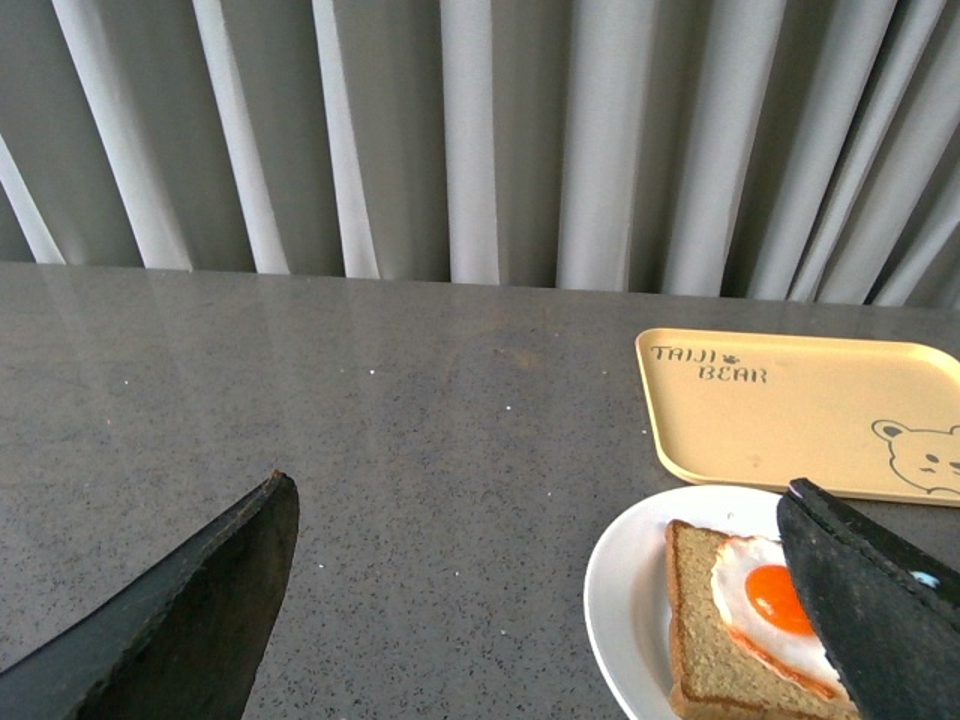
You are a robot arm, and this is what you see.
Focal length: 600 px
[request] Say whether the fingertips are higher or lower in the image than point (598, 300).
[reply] In the image, the fingertips appear lower than point (598, 300).
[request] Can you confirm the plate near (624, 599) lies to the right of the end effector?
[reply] Yes
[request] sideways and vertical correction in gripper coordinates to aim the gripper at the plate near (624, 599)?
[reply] You'd move 0.072 m to the right and 0.210 m down.
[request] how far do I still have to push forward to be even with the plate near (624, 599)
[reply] Something like 0.146 m.
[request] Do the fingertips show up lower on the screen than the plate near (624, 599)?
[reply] No.
